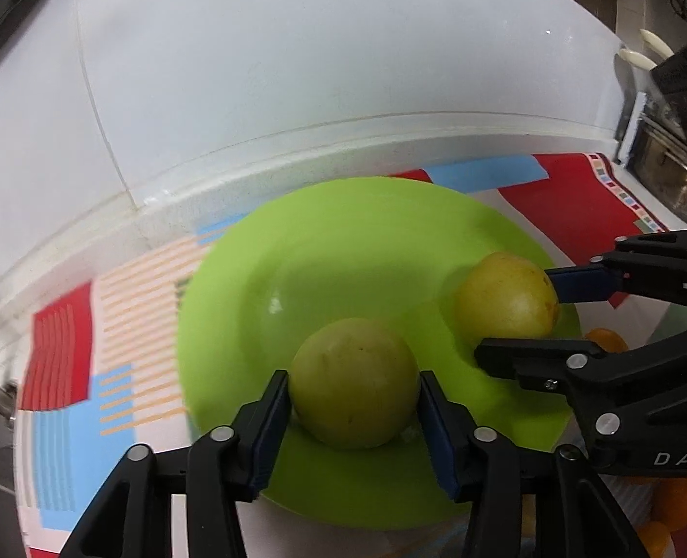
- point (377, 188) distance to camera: 0.215 meters.
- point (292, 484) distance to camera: 0.090 meters.
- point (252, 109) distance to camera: 0.183 meters.
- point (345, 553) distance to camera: 0.082 meters.
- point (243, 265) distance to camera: 0.171 meters.
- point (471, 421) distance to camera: 0.077 meters.
